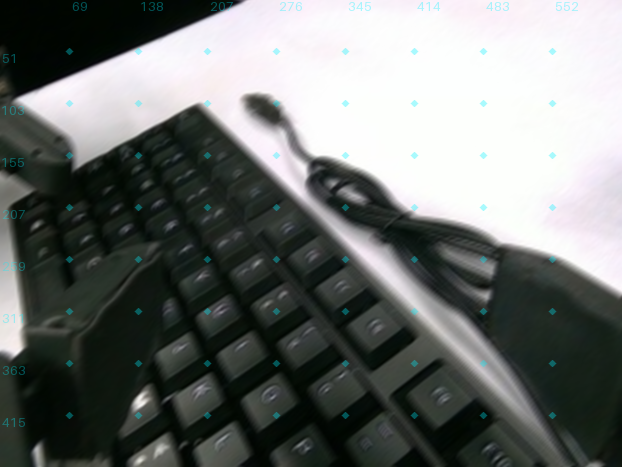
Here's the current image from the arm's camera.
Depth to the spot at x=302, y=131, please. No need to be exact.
259 mm
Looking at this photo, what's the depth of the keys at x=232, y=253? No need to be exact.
171 mm
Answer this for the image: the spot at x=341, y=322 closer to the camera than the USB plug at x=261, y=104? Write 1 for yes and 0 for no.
1
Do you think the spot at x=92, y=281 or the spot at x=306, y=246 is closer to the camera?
The spot at x=92, y=281
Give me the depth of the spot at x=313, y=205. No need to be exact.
212 mm
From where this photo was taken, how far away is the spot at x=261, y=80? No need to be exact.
311 mm
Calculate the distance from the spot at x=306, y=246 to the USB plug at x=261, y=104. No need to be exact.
140 mm
